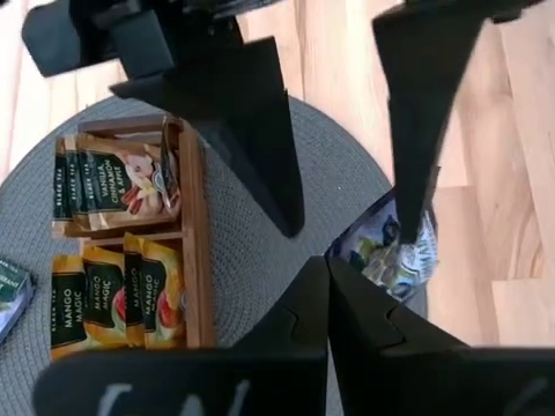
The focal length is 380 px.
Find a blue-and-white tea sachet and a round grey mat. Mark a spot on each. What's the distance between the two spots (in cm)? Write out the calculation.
Blue-and-white tea sachet: pixel (389, 247), depth ≈ 12.6 cm
Round grey mat: pixel (26, 370), depth ≈ 28.3 cm
Offset in the image plane ≈ 26.1 cm
Depth offset = 28.3 - 12.6 = 15.7 cm
Total distance = sqrt(offset in the image plane^2 + depth offset^2) = sqrt(26.1^2 + 15.7^2) = 30.5 cm
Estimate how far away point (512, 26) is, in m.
0.341
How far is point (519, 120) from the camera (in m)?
0.322
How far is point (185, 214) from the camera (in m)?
0.260
